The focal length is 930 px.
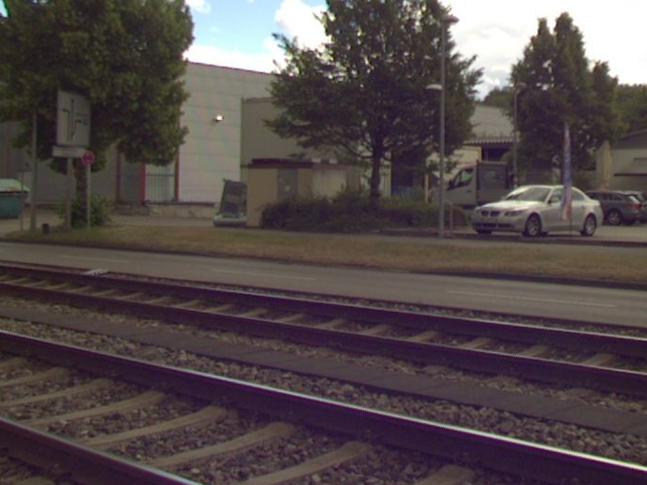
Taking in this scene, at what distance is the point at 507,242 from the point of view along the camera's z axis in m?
24.4

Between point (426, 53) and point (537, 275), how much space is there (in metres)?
12.2

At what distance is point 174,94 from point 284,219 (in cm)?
604

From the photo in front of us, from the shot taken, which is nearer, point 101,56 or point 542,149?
point 101,56

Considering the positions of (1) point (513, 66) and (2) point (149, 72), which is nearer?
(2) point (149, 72)

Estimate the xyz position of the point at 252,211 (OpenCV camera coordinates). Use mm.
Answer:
(-2641, -1166, 35684)

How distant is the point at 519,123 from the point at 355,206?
1848cm

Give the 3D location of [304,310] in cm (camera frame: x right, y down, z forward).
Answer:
(-20, 75, 1091)

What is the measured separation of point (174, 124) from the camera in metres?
34.0

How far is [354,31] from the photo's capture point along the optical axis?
2939 cm

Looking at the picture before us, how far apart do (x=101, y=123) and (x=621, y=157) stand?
91.3 feet

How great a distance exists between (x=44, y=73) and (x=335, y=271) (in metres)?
16.9

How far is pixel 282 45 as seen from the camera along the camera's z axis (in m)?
30.8

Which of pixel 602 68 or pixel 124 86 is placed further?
pixel 602 68

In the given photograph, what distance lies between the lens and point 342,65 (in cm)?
2851

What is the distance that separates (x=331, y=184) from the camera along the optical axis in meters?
35.1

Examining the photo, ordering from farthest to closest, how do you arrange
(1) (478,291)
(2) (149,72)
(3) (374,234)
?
(2) (149,72) → (3) (374,234) → (1) (478,291)

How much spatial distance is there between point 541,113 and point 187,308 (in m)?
35.2

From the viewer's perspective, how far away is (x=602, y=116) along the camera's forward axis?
44963 mm

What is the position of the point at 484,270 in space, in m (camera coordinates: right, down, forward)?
(3.23, 0.52, 18.57)

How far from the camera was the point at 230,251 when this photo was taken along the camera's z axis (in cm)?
2497

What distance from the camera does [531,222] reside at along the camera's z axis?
24885mm

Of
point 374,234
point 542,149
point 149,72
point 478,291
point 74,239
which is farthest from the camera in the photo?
point 542,149
